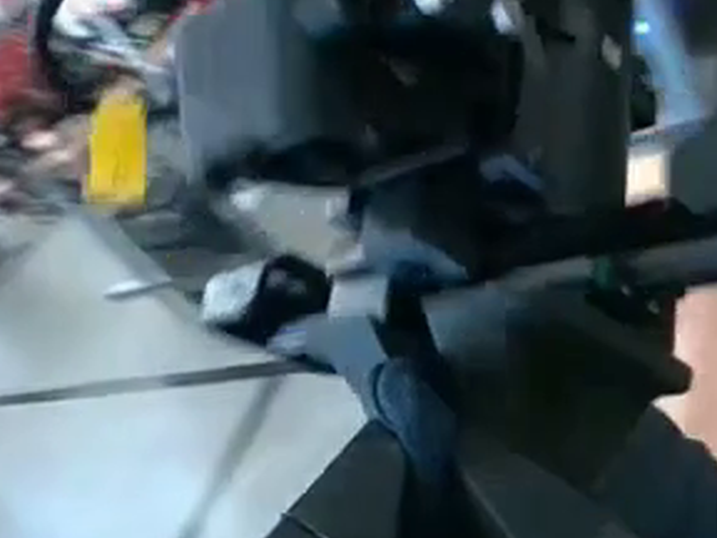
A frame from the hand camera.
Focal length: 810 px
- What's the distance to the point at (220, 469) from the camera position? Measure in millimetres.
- About 2683 millimetres from the camera.
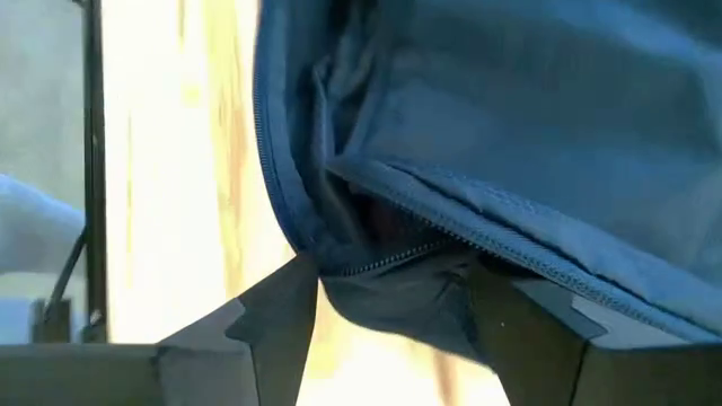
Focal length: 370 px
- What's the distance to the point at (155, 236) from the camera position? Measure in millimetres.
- About 277 millimetres from the camera.
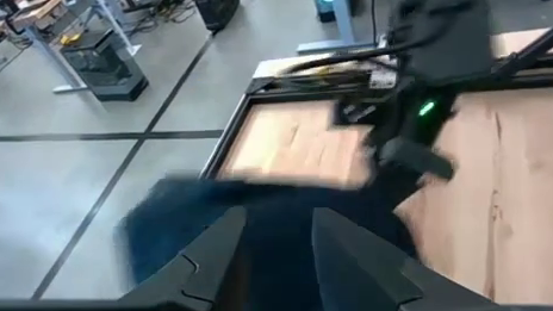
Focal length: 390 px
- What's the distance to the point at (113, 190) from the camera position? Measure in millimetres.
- About 2477 millimetres from the camera.
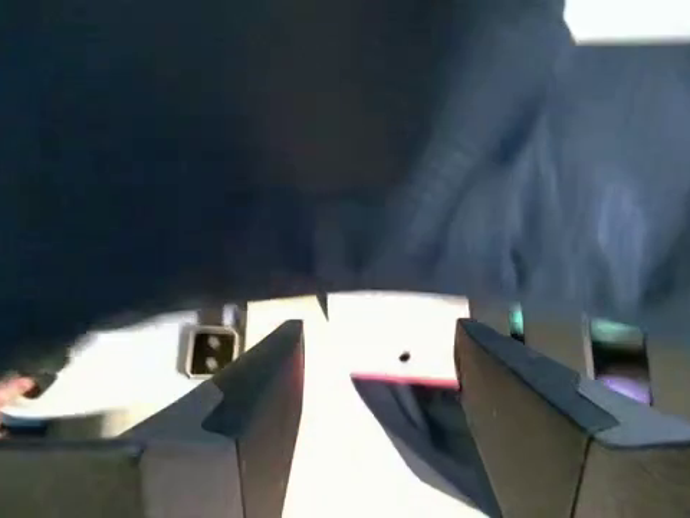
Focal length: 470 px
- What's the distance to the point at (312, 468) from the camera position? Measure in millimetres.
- About 334 millimetres from the camera.
